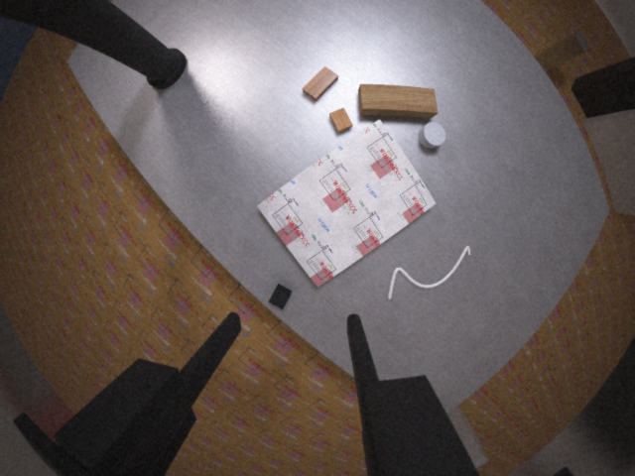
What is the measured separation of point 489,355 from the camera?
1.423ft

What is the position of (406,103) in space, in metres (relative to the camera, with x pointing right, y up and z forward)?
(0.138, 0.209, 0.329)

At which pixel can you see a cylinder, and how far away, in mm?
(432, 135), 339 mm

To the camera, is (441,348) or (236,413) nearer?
(441,348)

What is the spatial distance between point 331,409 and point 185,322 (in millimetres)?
999

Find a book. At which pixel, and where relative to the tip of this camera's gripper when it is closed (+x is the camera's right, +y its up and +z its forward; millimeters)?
[347, 203], offset (58, 95, 245)

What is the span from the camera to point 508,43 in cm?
31.1

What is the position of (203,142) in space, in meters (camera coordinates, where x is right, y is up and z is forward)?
(-0.198, 0.167, 0.378)

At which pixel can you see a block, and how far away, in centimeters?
(280,297), 39.1 centimeters

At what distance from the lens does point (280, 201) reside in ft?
1.21

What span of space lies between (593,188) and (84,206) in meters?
2.37

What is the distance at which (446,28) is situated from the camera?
0.32 m

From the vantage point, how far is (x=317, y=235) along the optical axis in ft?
1.23

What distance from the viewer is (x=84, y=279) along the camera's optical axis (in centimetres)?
117.8

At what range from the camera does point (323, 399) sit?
48.58 inches

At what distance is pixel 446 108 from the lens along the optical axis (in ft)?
1.16

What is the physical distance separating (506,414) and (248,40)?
2711 mm

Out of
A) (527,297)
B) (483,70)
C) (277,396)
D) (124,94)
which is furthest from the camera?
(277,396)

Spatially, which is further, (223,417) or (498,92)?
(223,417)

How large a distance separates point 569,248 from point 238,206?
29.77 inches
